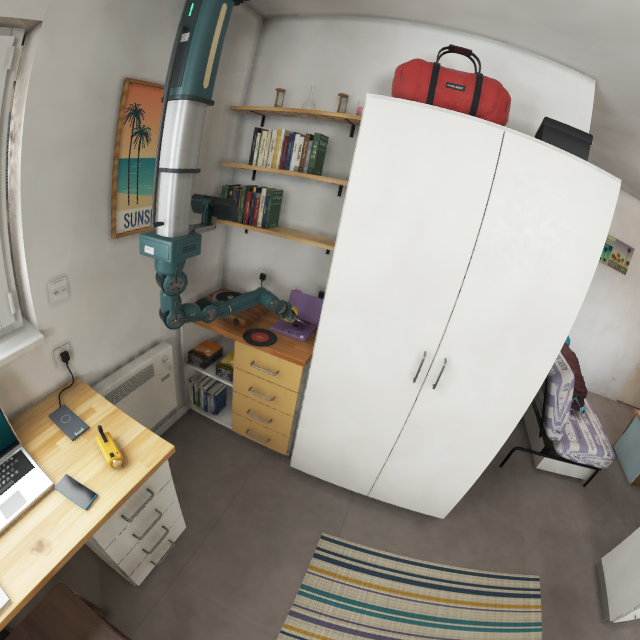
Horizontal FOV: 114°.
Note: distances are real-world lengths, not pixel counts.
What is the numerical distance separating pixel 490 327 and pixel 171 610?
179.6 cm

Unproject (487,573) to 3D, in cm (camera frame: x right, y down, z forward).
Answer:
(94.2, 142.6, 123.5)

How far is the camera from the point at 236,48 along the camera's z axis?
1.237 metres

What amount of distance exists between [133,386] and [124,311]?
36.8 centimetres

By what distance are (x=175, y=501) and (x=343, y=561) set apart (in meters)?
0.884

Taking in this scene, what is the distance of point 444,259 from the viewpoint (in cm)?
104.7

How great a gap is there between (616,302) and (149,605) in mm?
5039

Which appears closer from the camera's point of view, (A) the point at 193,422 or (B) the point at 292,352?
(B) the point at 292,352

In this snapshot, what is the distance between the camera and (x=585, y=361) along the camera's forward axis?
317.8 centimetres

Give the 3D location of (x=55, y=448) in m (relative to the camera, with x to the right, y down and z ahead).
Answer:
(-0.892, 0.433, 0.764)

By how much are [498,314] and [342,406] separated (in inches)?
31.04

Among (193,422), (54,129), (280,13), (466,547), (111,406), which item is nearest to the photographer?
(54,129)

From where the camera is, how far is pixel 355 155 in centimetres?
101.5

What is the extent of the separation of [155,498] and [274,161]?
158.6cm

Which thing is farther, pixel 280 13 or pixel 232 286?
pixel 232 286

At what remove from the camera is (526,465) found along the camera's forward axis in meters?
2.039

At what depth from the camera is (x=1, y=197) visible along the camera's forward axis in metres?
0.621

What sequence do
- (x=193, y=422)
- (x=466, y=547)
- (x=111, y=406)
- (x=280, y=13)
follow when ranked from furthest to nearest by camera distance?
(x=193, y=422) > (x=466, y=547) > (x=280, y=13) > (x=111, y=406)

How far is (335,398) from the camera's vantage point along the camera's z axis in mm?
1430

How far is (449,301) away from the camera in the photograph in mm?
1095

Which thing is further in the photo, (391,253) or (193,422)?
(193,422)

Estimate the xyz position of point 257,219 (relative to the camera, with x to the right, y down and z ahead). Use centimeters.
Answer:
(-33.1, -53.2, 162.5)

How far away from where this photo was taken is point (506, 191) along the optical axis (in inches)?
34.77
